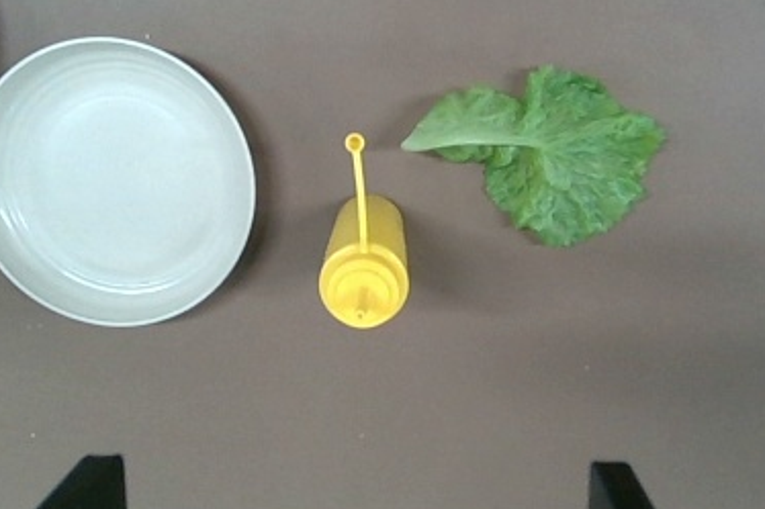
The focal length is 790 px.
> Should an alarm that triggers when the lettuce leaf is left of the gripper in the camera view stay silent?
yes
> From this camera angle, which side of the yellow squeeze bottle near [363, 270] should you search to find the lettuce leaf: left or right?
right
